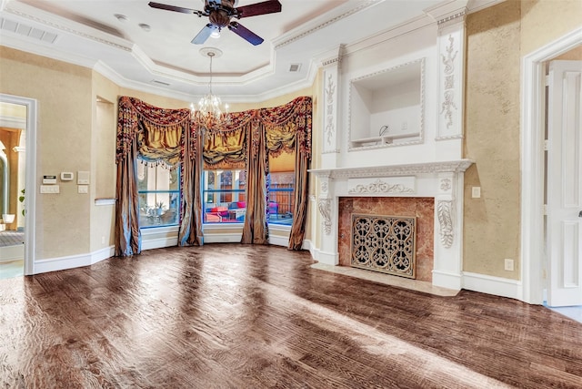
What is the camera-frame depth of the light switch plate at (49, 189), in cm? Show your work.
Edge pixels: (39, 189), (59, 189)
Physical size parallel to the image plane: about 29.7 cm
Size in the image = 59 - 39 = 20 px
Focal length: about 300 px
Depth = focal length * physical size / size in the image = 300 * 29.7 / 20 = 445.5 cm
